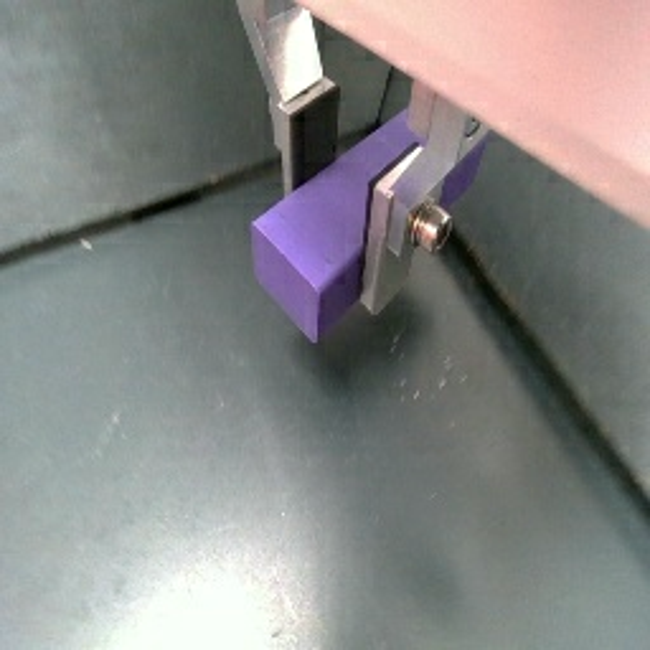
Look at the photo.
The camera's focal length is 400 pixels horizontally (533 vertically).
Question: Does the spot at pixel (443, 465) appear closer to the camera than the spot at pixel (288, 143) in this picture? Answer yes or no.
Answer: No

Question: Distance of the spot at pixel (531, 255) from the lens in inches?
Answer: 7 inches

Question: Which object lies further away from the lens, the spot at pixel (21, 364) or the spot at pixel (255, 595)?
Answer: The spot at pixel (21, 364)

Question: Depth to the spot at pixel (285, 422), please. Report lengths in inches.
Answer: 6 inches

